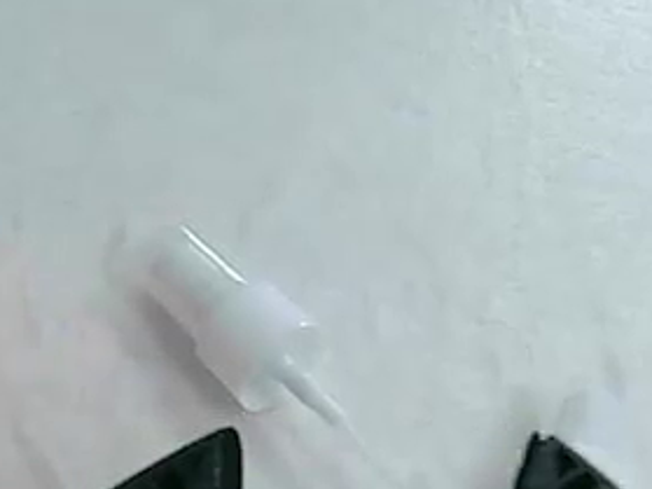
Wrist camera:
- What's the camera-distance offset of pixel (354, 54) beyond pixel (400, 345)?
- 6.4 cm
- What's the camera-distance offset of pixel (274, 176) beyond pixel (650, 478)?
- 3.7 cm
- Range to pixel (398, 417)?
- 22.9 cm
